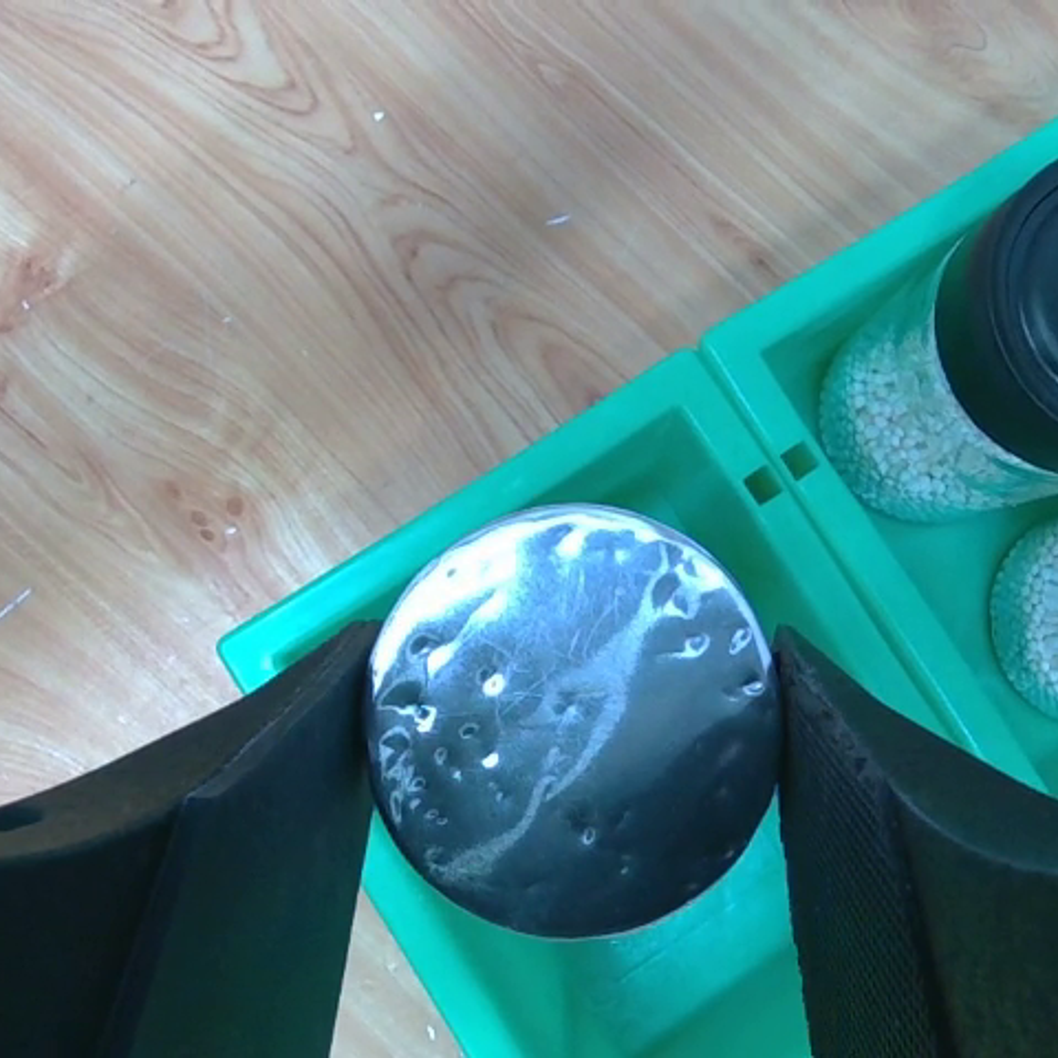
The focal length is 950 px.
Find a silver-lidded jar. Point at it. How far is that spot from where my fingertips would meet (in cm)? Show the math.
Where the fingertips would meet: at (574, 647), depth: about 14.9 cm
Silver-lidded jar: at (571, 715), depth: about 12.3 cm
Ahead = object depth - fingertip depth = 12.3 - 14.9 = -2.6 cm
Right of the fingertips: about 0.1 cm
Down from the fingertips: about 0.5 cm
Straight-line distance = sqrt(ahead^2 + right^2 + down^2) = sqrt((-2.6)^2 + 0.1^2 + 0.5^2) = 2.6 cm
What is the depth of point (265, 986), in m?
0.095
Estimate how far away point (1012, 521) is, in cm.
28.7
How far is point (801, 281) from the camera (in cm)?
21.1
